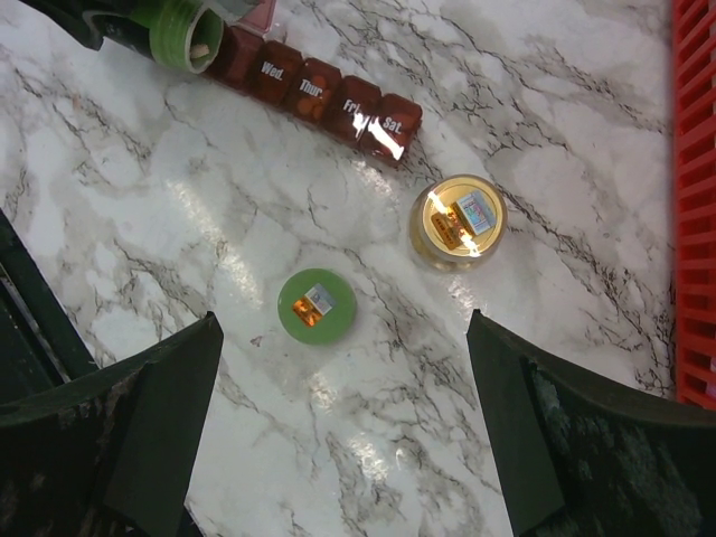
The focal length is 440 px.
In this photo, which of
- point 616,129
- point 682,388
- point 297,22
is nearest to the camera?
point 682,388

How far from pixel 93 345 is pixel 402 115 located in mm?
268

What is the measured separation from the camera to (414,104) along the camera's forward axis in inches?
10.78

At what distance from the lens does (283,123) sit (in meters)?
0.305

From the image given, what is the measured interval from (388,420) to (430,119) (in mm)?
205

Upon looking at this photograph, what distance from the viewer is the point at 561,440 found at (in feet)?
0.267

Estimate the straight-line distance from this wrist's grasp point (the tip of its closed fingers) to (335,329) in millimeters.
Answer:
134

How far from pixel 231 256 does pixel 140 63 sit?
0.157 metres

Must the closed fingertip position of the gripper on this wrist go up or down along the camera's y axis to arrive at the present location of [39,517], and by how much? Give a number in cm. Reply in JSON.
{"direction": "down", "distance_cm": 1.9}

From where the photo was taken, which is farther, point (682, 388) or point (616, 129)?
point (616, 129)

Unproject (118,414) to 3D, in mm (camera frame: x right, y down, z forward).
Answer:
(-49, 29, 87)

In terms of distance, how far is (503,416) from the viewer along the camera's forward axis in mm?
114

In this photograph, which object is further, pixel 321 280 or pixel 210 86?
pixel 210 86

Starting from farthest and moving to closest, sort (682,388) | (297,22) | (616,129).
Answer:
(297,22) > (616,129) > (682,388)

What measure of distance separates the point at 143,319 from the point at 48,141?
0.493ft

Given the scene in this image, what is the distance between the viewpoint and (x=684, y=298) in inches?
10.27

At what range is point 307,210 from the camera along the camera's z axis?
302 millimetres

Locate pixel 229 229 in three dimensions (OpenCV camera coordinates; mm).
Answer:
(-92, -29, 307)

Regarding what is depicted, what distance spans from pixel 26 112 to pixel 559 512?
407mm

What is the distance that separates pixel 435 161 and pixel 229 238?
151 millimetres

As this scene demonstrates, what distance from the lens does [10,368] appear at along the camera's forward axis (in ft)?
1.050

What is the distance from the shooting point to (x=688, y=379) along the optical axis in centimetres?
25.7

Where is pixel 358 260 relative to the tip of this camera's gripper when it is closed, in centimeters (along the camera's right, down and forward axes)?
(0.4, -2.7, 14.9)

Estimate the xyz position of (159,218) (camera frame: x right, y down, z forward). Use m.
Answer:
(-0.143, -0.037, 0.311)

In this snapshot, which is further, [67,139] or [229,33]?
[67,139]

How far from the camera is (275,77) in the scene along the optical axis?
0.282 metres

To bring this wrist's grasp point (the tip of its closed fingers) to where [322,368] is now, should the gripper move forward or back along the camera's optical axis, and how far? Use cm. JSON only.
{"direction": "forward", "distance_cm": 15.0}
